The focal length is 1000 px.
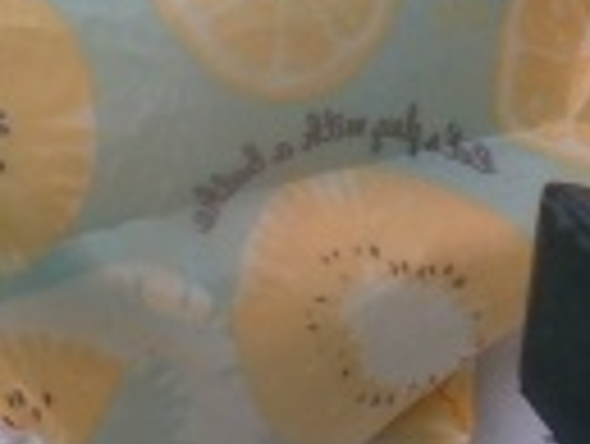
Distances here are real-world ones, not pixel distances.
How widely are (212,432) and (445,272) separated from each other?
40 millimetres

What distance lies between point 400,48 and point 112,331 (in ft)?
0.18

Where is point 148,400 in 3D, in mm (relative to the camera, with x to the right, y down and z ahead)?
(-20, 24, 135)

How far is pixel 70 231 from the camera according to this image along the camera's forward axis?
127 millimetres

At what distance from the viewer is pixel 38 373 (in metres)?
0.13

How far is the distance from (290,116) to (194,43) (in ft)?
0.06

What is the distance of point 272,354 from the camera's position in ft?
0.45

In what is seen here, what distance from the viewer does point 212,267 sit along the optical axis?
13.2 centimetres

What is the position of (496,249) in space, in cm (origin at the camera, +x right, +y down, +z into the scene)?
(2.8, 0.4, 14.9)

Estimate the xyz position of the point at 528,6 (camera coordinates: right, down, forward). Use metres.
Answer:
(0.034, -0.032, 0.155)

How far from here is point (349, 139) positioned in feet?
0.47

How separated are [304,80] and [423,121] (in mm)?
23

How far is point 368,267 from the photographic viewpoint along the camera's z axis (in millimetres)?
141

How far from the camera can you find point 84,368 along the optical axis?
0.13 metres

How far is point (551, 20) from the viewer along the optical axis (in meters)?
0.16

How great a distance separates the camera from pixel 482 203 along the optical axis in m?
0.15

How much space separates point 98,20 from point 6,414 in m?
0.05
